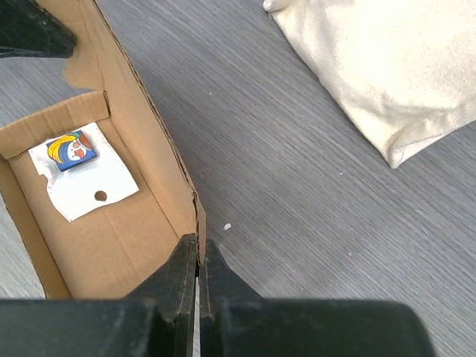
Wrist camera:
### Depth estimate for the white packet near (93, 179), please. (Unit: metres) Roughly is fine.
0.22

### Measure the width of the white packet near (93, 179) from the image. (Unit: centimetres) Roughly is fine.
5

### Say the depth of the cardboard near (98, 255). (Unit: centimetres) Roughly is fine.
22

